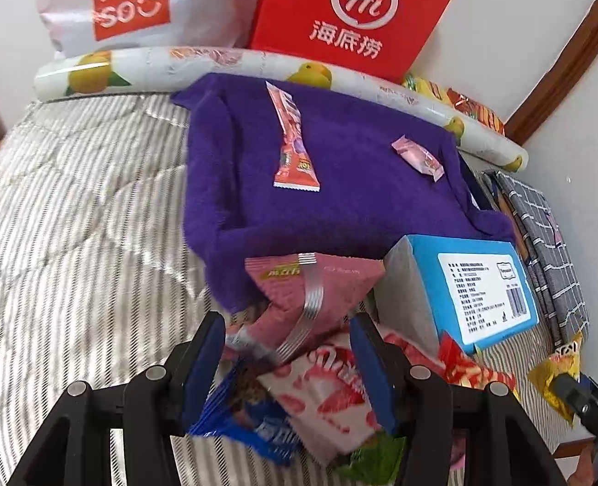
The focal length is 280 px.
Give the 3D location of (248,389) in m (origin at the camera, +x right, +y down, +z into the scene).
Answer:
(-0.026, 0.078, 0.135)

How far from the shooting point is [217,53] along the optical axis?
0.770 ft

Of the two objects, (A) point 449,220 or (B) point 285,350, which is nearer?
(B) point 285,350

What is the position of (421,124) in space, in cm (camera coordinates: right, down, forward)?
(17.1, -16.5, 34.1)

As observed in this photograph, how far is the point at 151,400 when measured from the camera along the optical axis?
59 mm

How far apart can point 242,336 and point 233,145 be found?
6.07 inches

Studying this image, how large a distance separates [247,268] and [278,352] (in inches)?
1.96

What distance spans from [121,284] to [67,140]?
17.2cm

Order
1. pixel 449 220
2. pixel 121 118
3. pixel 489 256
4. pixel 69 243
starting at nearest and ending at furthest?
pixel 69 243 < pixel 489 256 < pixel 121 118 < pixel 449 220

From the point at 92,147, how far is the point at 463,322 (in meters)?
0.326

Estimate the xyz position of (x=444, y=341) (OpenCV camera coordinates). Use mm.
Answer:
(83, 55, 138)

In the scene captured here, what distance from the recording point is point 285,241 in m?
0.166

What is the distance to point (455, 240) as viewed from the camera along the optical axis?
0.188 metres

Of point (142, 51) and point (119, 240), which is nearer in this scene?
point (119, 240)

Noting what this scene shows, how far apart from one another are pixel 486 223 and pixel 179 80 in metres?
0.378

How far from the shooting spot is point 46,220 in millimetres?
151

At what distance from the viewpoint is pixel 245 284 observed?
165 mm

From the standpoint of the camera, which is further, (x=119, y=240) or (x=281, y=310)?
(x=119, y=240)

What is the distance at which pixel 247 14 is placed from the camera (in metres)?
0.271

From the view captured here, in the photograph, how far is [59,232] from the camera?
0.499ft

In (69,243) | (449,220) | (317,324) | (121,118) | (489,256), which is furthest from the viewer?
(449,220)

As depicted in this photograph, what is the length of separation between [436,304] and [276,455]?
0.415ft

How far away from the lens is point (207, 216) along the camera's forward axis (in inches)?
5.99
